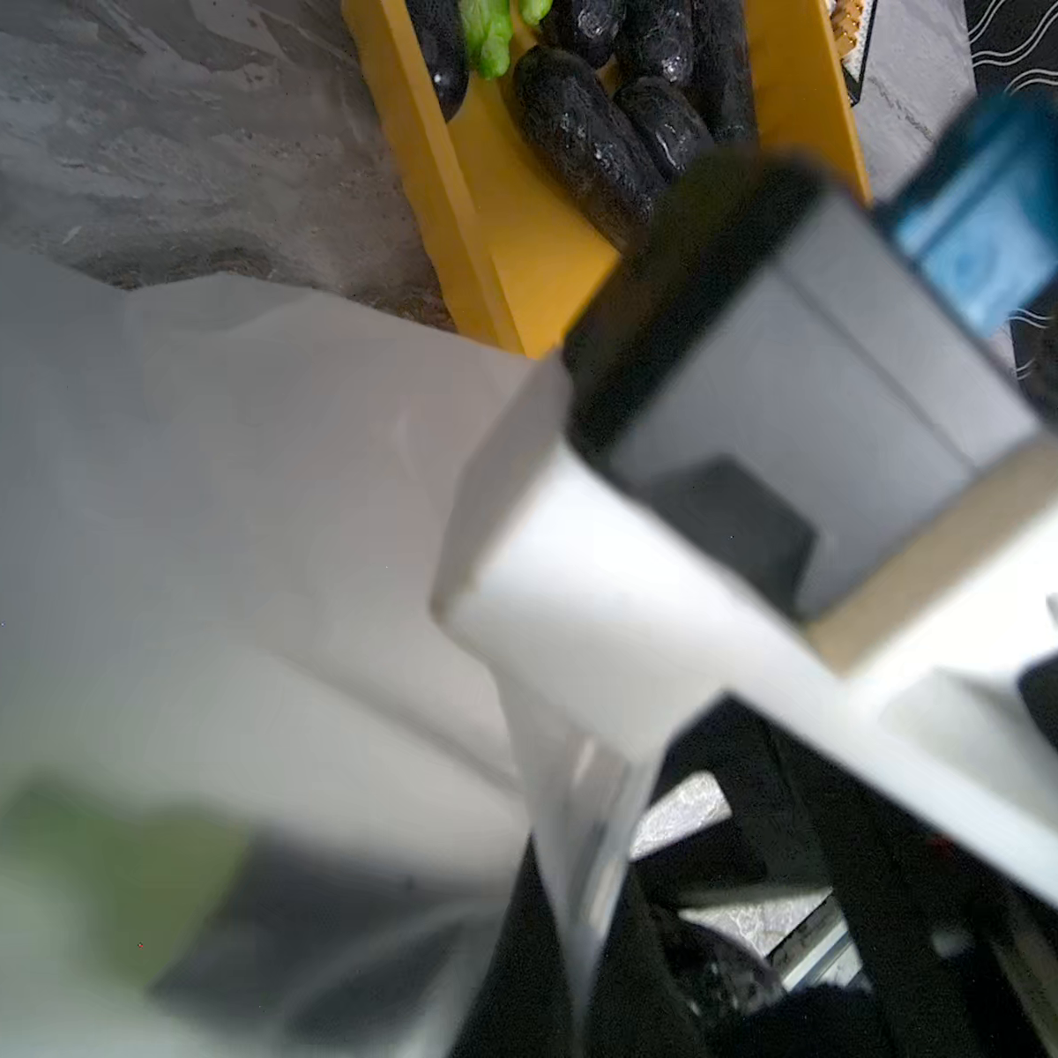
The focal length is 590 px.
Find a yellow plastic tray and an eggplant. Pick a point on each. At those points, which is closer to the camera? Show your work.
Yellow plastic tray: at (456, 178), depth ≈ 19.4 cm
Eggplant: at (585, 141), depth ≈ 26.9 cm
Depths: 19.4 < 26.9
Closer to the camera: yellow plastic tray
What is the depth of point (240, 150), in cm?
22.3
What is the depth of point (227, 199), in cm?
22.0
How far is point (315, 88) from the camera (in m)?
0.238
